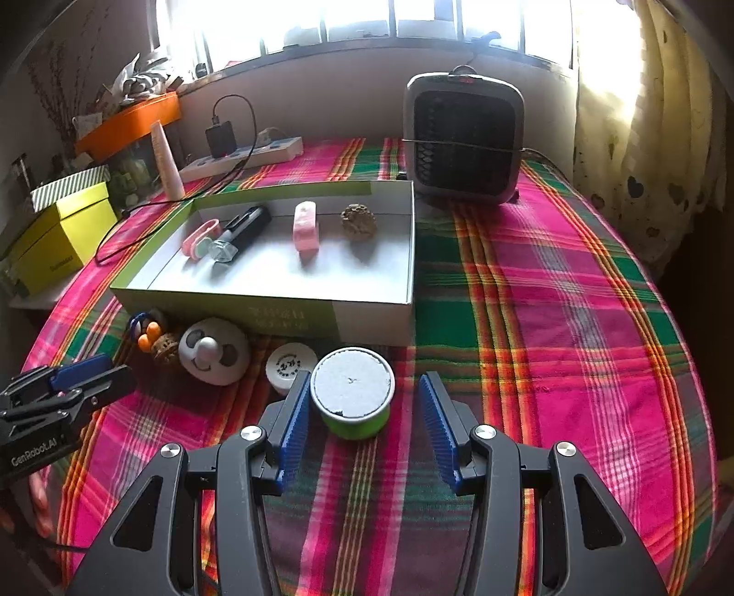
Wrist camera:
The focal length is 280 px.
> Along the optical axis, what's the offset from the small white jar near column 289, row 365 to the charger near column 221, row 140?
Approximately 27.4 cm
> Along the optical axis, what's the offset from the grey fan heater near column 464, row 142 to the pale tube near column 168, row 165?
Approximately 11.2 cm
> Along the optical axis, what's the offset from the white lid near column 353, row 390 to point column 592, row 261?
Approximately 8.8 cm
> Along the optical axis, what's the offset from the plaid cloth near column 551, row 298 to point column 515, row 175?
Approximately 5.3 cm
> Could you check if point column 583, row 358 is closer to the camera than 5.5 cm? Write 1 for yes and 0 for no.
0
> What's the range from the camera to point column 342, row 530?
Approximately 9.3 cm
> Quick check: how far is the white lid near column 353, row 390 from the small white jar near column 289, row 365?
Approximately 4.1 cm
> What distance separates point column 297, row 281 from the camera?
Approximately 19.8 cm
